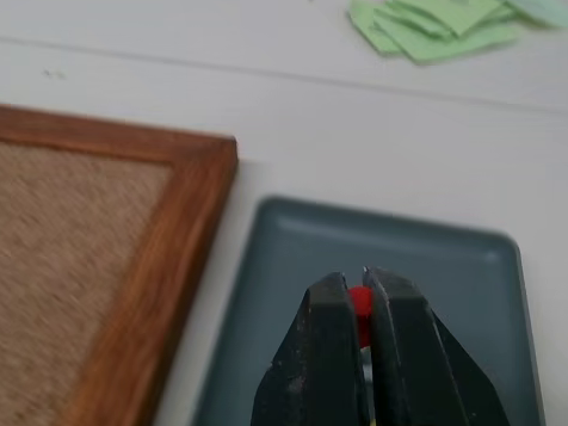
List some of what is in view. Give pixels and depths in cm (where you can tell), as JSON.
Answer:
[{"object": "red pushpin", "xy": [358, 301]}, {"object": "small dark-grey square tray", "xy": [291, 261], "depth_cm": 16.5}]

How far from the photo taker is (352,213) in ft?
0.57

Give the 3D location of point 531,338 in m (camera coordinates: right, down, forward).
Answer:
(0.079, 0.040, 0.143)

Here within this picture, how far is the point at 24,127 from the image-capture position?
189mm

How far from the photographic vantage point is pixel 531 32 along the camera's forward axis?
291 millimetres

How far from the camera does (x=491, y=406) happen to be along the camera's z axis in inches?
2.34

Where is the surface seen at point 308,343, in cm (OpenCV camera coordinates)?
(0.4, 1.9, 6.9)

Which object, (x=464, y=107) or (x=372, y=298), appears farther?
(x=464, y=107)

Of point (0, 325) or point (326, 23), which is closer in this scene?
point (0, 325)

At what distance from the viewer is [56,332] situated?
134 mm

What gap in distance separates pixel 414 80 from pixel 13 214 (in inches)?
7.78

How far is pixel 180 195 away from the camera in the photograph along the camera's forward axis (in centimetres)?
16.6

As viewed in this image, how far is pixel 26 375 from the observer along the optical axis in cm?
12.6

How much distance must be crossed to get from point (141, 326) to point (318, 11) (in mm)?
235

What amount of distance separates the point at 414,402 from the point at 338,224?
0.386 feet

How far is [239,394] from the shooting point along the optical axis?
13.4cm

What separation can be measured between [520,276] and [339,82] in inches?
5.39

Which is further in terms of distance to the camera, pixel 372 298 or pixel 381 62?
pixel 381 62
